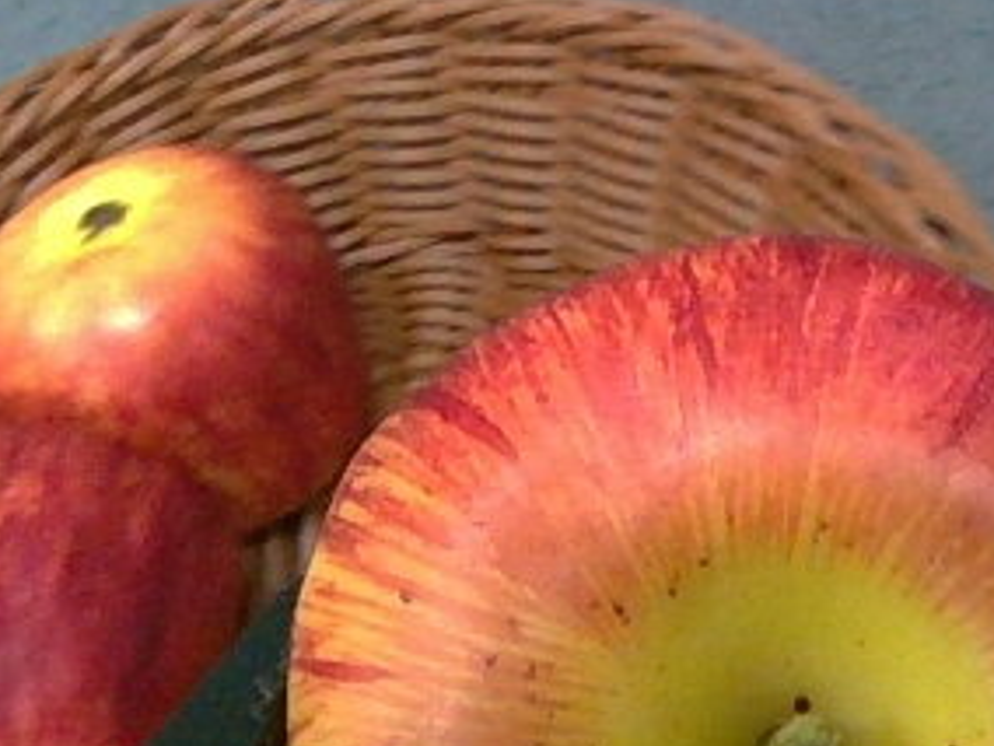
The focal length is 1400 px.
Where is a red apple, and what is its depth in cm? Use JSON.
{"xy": [166, 306], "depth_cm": 23.1}
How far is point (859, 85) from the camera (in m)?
0.378
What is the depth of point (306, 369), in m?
0.248
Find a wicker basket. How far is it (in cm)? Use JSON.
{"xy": [491, 141], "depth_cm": 30.7}
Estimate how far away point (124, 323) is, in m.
0.229
